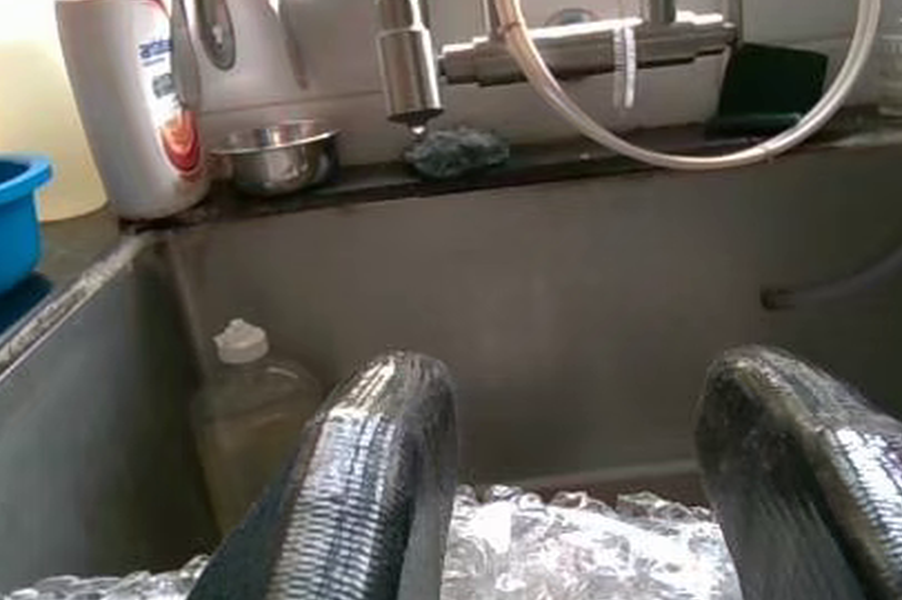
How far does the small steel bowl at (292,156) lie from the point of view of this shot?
It's 54.3 centimeters away.
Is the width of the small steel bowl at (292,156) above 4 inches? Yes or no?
no
